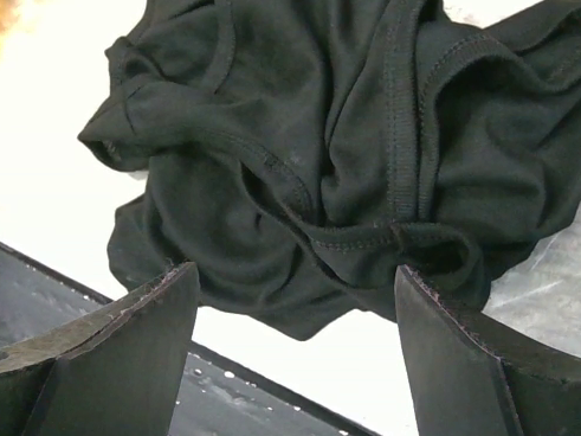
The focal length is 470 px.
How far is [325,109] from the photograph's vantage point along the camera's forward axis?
23.8 centimetres

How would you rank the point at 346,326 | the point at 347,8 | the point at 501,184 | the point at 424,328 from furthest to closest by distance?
the point at 346,326, the point at 347,8, the point at 501,184, the point at 424,328

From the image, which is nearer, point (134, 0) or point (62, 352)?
point (62, 352)

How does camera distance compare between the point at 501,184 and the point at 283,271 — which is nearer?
the point at 501,184

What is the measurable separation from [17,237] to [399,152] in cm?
30.6

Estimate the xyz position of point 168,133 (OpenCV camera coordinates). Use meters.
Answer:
(-0.068, -0.047, 0.264)

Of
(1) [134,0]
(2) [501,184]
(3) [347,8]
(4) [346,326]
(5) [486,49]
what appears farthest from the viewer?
(1) [134,0]

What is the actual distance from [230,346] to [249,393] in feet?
0.10

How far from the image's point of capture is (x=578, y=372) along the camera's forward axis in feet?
0.21

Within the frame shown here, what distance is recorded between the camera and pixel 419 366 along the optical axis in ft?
0.38

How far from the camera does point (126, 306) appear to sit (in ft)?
0.35

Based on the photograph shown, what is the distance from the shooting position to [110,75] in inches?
11.81

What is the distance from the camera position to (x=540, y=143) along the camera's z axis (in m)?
0.21

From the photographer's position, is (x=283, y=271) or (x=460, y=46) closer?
(x=460, y=46)

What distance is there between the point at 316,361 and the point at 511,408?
226 millimetres

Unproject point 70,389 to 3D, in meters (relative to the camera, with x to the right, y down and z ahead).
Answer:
(-0.035, 0.027, 0.074)

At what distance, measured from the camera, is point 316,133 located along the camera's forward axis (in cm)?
23.8

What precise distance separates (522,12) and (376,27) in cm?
8.1

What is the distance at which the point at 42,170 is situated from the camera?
0.36 meters

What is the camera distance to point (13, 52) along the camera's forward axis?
373 millimetres

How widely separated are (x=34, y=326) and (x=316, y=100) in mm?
277

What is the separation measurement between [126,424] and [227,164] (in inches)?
7.58

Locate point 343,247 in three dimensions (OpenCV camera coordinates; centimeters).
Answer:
(2.5, 1.4, 22.1)
